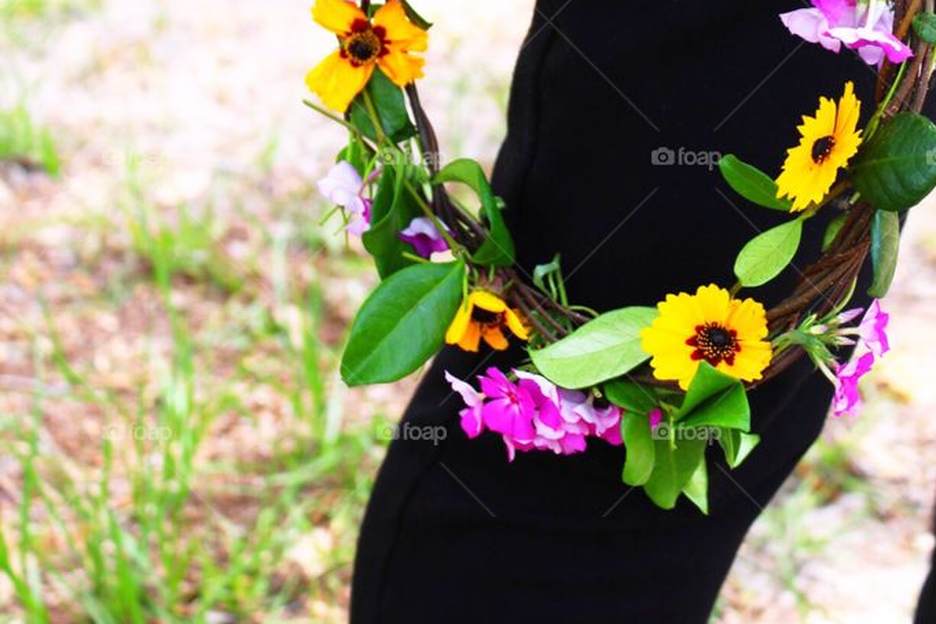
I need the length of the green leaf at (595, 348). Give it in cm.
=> 3.5
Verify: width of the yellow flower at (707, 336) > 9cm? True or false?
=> False.
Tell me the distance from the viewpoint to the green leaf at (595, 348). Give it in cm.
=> 75.6
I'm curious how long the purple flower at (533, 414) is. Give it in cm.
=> 4.9
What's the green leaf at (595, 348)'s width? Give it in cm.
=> 1.8
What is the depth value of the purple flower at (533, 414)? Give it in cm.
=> 76.7
